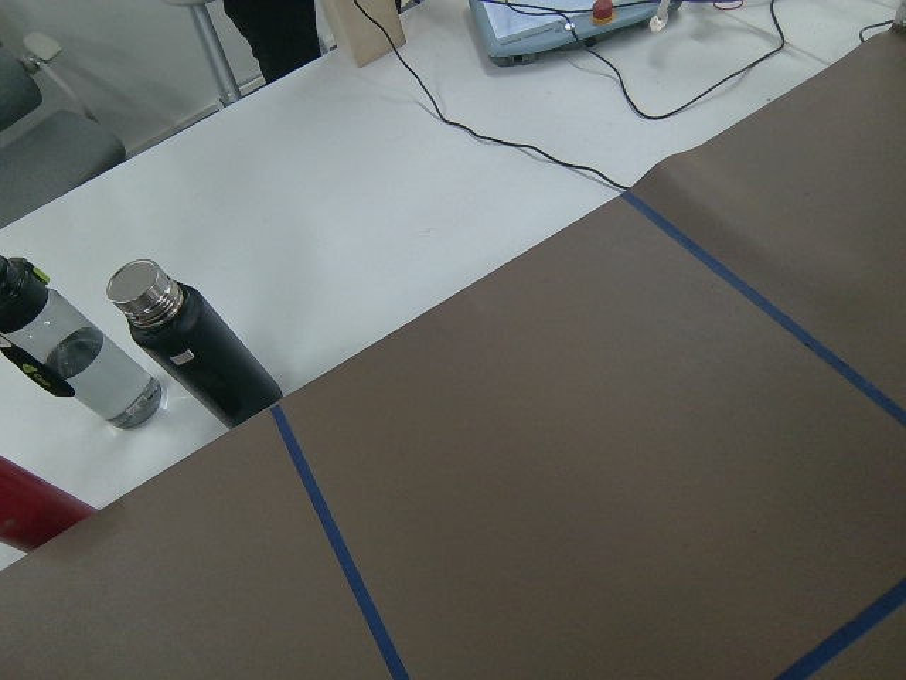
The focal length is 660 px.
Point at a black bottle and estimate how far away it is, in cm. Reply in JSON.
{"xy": [174, 325], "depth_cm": 57.1}
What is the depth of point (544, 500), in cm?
50.3
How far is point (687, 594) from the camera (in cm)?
44.5
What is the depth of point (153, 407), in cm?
75.7
